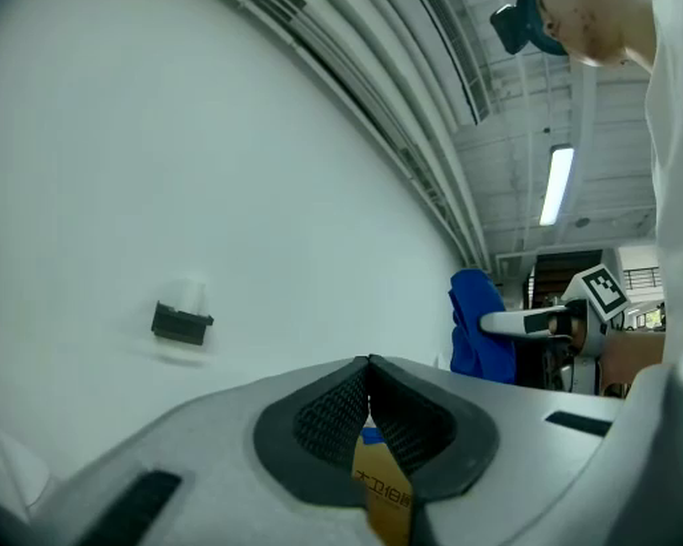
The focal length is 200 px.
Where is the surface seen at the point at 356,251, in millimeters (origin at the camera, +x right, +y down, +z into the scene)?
(88, -123, 1151)

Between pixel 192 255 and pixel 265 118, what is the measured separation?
2.169 feet

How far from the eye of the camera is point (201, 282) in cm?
59.6

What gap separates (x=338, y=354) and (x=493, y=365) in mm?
916

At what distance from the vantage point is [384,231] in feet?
4.506

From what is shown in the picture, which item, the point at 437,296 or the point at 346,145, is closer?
the point at 346,145

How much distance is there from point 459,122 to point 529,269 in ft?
10.983

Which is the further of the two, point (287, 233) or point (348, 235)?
point (348, 235)

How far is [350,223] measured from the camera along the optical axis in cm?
111.8

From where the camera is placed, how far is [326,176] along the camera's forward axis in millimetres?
995

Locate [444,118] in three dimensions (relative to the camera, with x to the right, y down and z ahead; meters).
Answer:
(0.707, -1.081, 1.073)

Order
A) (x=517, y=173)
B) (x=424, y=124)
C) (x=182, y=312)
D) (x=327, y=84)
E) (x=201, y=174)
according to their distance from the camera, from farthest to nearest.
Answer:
(x=517, y=173), (x=424, y=124), (x=327, y=84), (x=201, y=174), (x=182, y=312)

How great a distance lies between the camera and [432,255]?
2030mm

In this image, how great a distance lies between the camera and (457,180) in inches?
57.67

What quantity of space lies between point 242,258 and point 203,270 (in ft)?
0.466

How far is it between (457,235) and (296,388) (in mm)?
2827

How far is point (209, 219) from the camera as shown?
0.615 metres

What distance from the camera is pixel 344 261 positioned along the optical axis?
1078 millimetres

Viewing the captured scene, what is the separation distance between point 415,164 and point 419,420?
1910mm

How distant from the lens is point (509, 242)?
101.70 inches

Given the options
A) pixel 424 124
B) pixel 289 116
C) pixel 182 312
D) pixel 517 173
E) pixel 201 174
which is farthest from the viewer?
pixel 517 173

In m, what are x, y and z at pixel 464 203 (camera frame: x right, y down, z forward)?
(1.251, -0.701, 1.764)

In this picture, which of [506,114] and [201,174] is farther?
[506,114]
